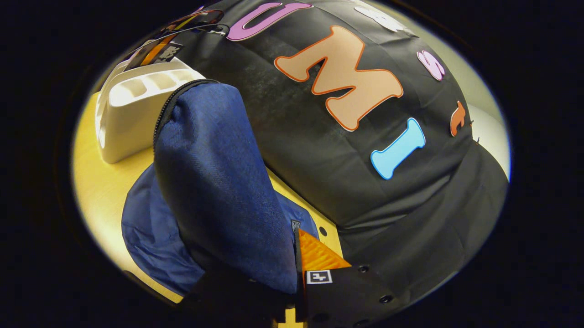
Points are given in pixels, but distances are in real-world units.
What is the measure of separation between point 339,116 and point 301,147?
0.528ft

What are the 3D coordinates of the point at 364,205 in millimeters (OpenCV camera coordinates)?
(313, 183, 570)

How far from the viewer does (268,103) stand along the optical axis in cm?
38.4

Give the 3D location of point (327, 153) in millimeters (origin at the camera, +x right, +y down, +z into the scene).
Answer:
(112, -55, 456)

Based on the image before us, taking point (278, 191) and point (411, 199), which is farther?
point (411, 199)

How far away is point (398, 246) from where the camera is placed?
1.706ft

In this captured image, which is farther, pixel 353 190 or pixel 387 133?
pixel 353 190

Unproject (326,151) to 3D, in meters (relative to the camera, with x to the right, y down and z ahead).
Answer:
(0.107, -0.060, 0.454)

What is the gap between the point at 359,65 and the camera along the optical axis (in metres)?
0.286

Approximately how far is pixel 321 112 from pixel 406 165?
43.9 cm

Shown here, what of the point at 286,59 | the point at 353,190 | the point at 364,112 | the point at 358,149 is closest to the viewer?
the point at 286,59

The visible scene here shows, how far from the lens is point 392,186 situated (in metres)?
0.528

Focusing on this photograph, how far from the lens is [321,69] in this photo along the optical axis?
0.312 metres

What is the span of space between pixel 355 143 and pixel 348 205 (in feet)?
0.983

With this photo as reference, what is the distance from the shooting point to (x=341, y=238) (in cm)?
68.7

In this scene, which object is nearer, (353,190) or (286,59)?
(286,59)

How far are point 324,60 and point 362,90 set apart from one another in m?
0.149

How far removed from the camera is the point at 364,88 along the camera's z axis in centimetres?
33.4

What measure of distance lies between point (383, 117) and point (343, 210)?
44.6 centimetres

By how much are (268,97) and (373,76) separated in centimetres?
32.9

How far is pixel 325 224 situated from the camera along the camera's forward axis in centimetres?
58.0

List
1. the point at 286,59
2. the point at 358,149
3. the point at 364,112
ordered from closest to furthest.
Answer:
the point at 286,59 < the point at 364,112 < the point at 358,149

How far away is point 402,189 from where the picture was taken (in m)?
0.537
